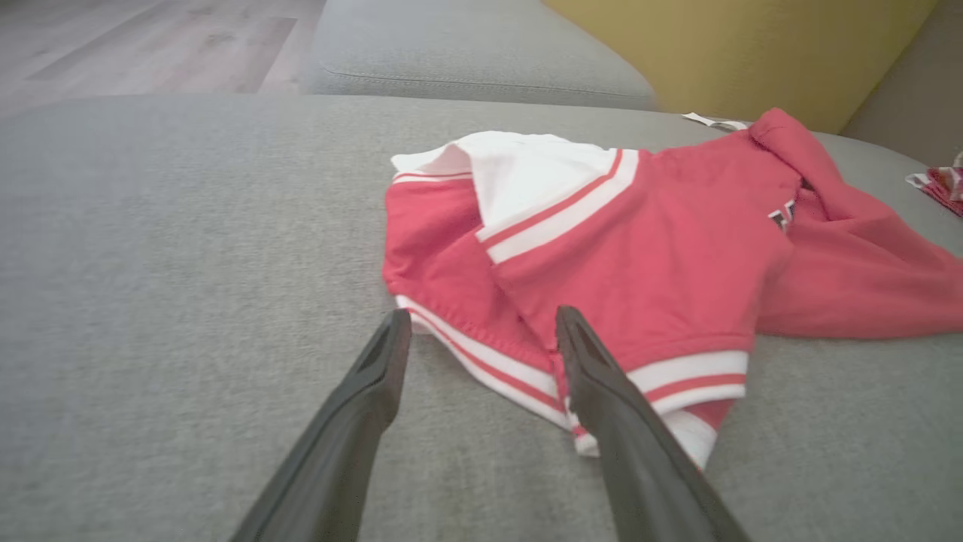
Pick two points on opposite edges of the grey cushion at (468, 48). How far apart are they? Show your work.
Actual span ~ 49.1 cm
Edge pixels: (315, 41), (617, 56)
Apparent span = sqrt((617 - 315)**2 + (56 - 41)**2) = 302 px
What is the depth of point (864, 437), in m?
0.14
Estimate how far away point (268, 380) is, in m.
0.13
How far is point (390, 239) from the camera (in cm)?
14.8
